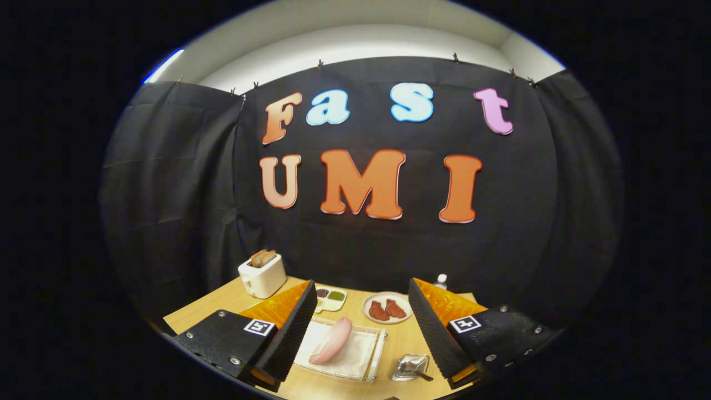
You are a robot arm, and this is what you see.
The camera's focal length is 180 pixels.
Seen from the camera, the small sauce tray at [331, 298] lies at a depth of 64.5 cm.
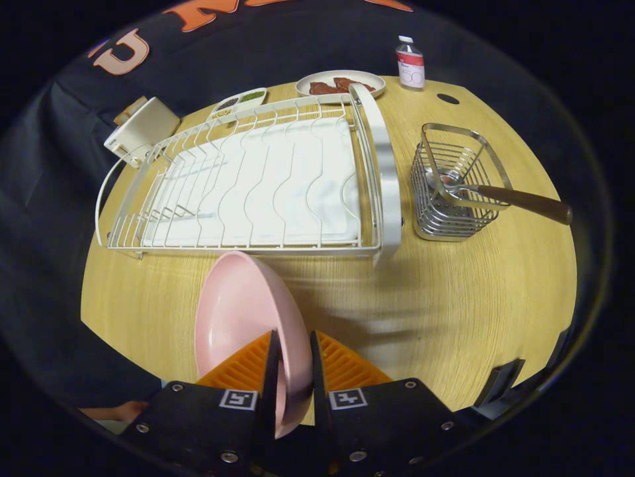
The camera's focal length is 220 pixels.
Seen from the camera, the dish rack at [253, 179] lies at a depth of 30.4 cm.
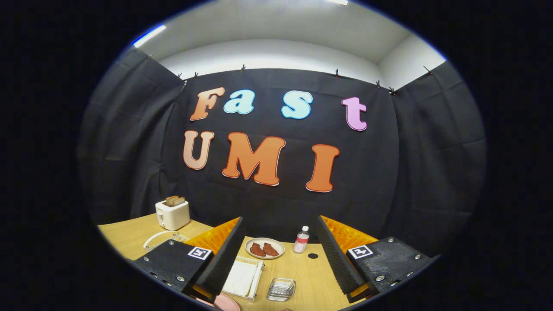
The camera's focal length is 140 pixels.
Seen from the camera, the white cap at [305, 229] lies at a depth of 56.6 cm.
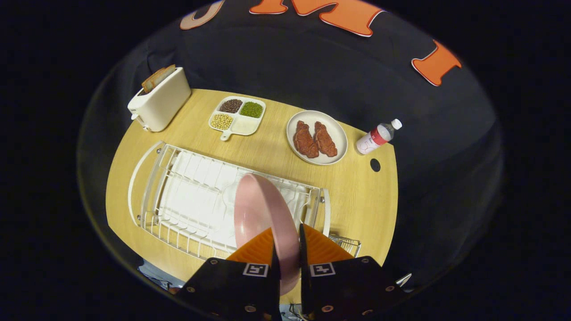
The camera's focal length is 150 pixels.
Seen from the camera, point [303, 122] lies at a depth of 43.9 cm.
